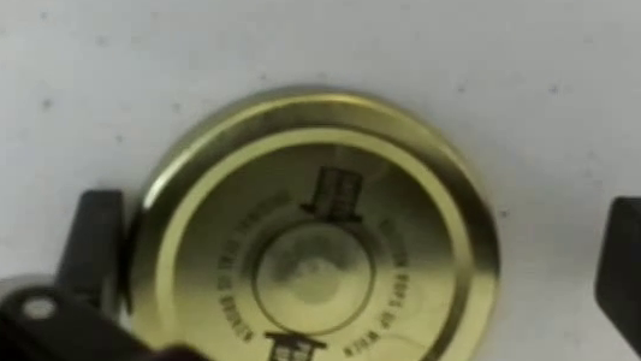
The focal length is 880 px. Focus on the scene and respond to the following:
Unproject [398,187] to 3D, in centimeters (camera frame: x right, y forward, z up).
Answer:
(1.3, 15.5, -0.1)

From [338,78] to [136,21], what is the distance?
0.120ft

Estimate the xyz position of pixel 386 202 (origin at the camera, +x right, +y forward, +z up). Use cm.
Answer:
(1.1, 15.5, -0.4)

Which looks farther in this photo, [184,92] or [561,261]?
[561,261]

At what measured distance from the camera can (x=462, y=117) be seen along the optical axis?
161mm

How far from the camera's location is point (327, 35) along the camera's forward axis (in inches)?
6.03

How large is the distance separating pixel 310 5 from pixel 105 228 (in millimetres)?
52

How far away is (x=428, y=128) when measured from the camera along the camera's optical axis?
0.522ft

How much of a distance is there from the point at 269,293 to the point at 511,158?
50mm

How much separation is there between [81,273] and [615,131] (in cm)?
10.0

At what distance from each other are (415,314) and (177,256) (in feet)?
0.143

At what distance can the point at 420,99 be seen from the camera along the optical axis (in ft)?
0.522

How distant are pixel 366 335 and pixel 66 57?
0.072m

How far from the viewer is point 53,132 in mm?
150

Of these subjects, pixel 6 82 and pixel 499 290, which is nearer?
pixel 6 82

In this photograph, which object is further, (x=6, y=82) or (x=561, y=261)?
(x=561, y=261)

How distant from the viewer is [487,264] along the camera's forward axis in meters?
0.163

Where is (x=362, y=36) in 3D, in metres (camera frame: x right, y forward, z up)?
(0.007, 0.154, 0.025)

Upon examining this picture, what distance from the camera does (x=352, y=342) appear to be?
16.0 cm

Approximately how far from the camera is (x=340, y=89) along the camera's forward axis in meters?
0.156

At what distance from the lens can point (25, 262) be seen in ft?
0.509
